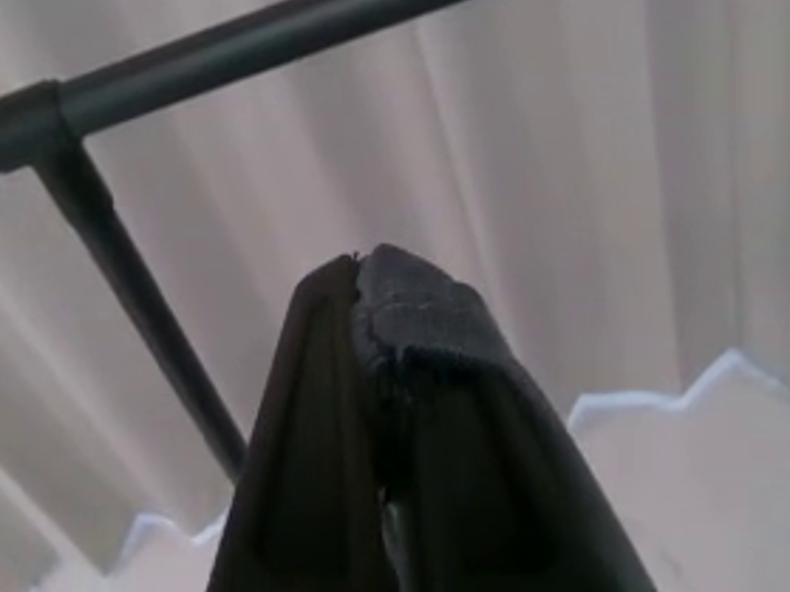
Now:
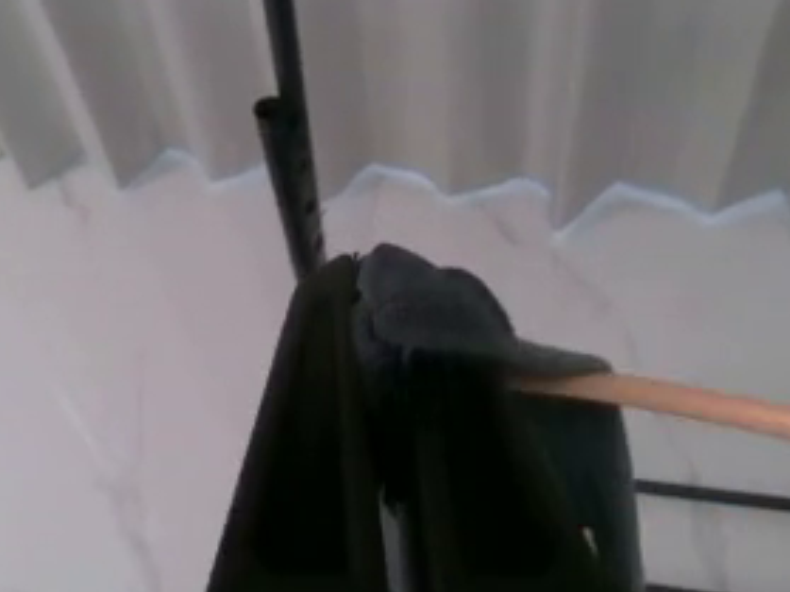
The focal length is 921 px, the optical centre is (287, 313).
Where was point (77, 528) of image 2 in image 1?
out of view
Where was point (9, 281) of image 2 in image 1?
out of view
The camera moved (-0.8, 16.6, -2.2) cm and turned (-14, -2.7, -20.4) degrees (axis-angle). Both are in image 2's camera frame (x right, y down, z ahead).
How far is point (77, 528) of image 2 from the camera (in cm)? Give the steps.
Match in image 1: out of view, so can't triangulate
Depth ≈ 132.0 cm
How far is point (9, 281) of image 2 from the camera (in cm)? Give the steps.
Match in image 1: out of view, so can't triangulate
Depth ≈ 159.4 cm
